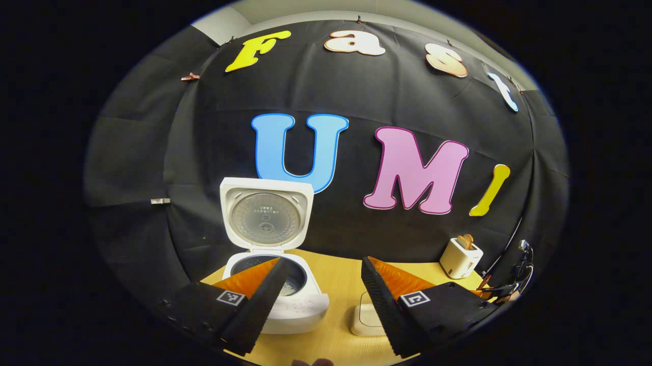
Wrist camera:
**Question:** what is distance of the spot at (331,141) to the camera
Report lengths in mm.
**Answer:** 496

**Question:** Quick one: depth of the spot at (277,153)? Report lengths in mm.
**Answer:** 532

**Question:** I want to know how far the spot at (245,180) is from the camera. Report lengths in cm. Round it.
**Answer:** 37

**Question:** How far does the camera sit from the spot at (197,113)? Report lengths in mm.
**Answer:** 531

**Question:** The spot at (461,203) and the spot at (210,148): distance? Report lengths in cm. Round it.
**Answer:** 109

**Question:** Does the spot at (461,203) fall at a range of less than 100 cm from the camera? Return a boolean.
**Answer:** true

